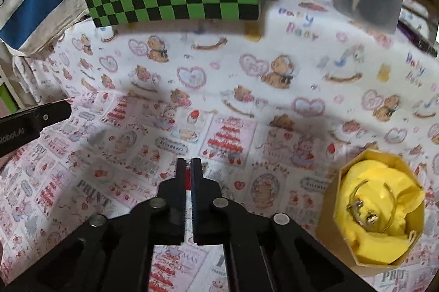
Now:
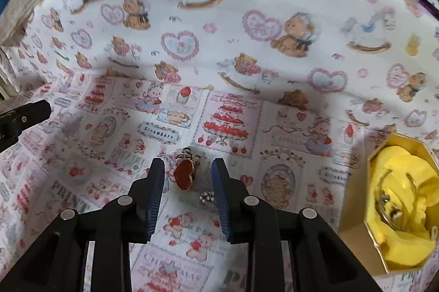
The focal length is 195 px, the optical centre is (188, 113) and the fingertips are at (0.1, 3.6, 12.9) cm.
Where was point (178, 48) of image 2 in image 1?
[190, 79]
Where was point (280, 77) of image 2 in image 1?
[270, 104]
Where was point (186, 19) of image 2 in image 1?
[197, 57]
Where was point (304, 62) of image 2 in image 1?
[288, 92]
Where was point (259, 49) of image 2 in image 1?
[252, 82]
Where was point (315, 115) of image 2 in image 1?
[300, 135]
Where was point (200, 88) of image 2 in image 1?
[206, 112]
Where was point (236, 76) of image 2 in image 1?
[235, 103]
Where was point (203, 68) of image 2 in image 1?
[209, 96]
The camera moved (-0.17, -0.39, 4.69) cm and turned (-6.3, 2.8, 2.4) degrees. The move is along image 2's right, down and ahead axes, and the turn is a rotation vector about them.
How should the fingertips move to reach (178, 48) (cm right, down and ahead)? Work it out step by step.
Same point in image 1: (190, 79)
Lens distortion: small
Without the rotation = (190, 79) rotated by (6.3, -2.8, -2.4) degrees = (178, 56)
Disparity in y = 56 - 48 = 8 px, too small to triangulate
Depth ≈ 17.1 cm
Right of the camera ≈ -0.9 cm
Down from the camera ≈ -6.0 cm
Offset = (right, down, depth) - fingertips = (-0.9, -6.0, 17.1) - (0.1, 3.6, 12.9) = (-1.0, -9.6, 4.2) cm
Would the fingertips close on that exact spot? no
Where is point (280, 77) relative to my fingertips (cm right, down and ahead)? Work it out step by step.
Same point in image 1: (270, 104)
Lens distortion: too large to triangulate
Depth ≈ 15.2 cm
Right of the camera ≈ 7.9 cm
Down from the camera ≈ -3.1 cm
Offset = (right, down, depth) - fingertips = (7.9, -3.1, 15.2) - (0.1, 3.6, 12.9) = (7.8, -6.7, 2.3) cm
Would the fingertips close on that exact spot? no
